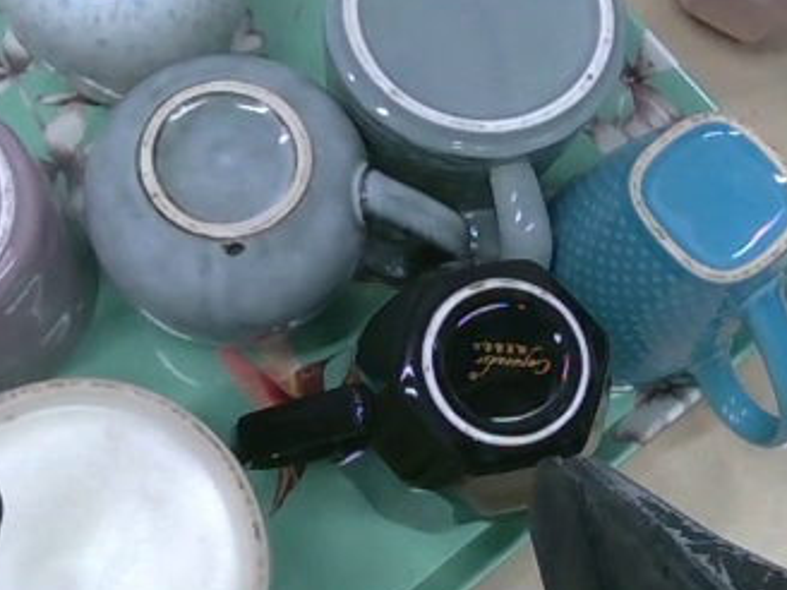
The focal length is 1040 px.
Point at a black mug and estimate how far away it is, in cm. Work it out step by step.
Position in the image: (471, 399)
Edges: (366, 327), (513, 510)
Size in pixels = √((513 - 366)² + (510 - 327)²) = 235 px
True size ≈ 6.8 cm
Depth = focal length · true size / size in pixels = 1040 · 6.8 / 235 = 30.1 cm
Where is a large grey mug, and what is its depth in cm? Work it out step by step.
Position in the image: (478, 22)
Edges: (327, 5), (592, 117)
Size in pixels = √((592 - 327)² + (117 - 5)²) = 288 px
True size ≈ 9.4 cm
Depth = focal length · true size / size in pixels = 1040 · 9.4 / 288 = 33.9 cm
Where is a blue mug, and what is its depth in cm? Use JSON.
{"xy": [682, 214], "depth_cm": 30.5}
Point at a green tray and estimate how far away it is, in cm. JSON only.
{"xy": [373, 579], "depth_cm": 37.5}
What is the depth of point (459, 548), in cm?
37.9
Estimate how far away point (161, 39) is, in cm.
35.4
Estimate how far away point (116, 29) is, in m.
0.347
